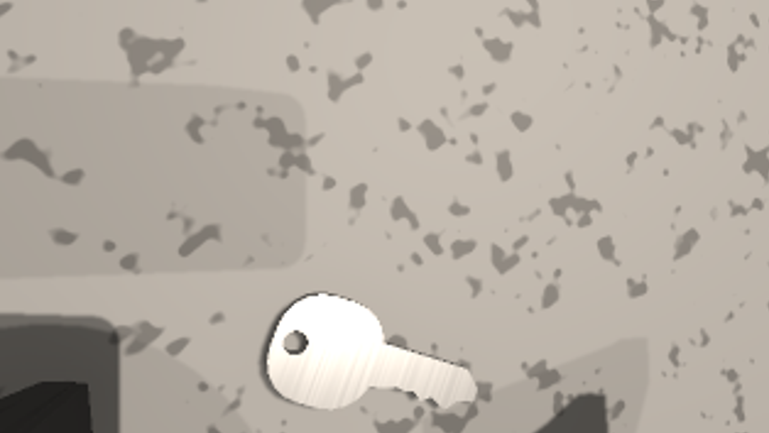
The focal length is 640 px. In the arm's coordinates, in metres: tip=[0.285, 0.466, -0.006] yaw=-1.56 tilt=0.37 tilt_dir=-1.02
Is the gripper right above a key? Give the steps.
Key: at (353, 358)
Spot straight below the gripper: (407, 377)
Gap right in the picture ≈ -0.009 m
Gap up in the picture ≈ 0.004 m
Picture right, in the arm's axes = (cos(yaw), sin(yaw)) = (cos(-1.56), sin(-1.56)) = (0.011, -1.000)
Picture up, in the arm's axes = (-sin(yaw), cos(yaw)) = (1.000, 0.011)
Move = gap right * picture right + gap up * picture up = -0.009 * (0.011, -1.000) + 0.004 * (1.000, 0.011) = (0.004, 0.009) m
Goal = tip + move = (0.285, 0.466) + (0.004, 0.009) = (0.289, 0.475) m
Distance to move = sqrt(0.004^2 + 0.009^2) = 0.010 m
Lined up (within 0.02 m)? 0.010 < 0.02, so yes
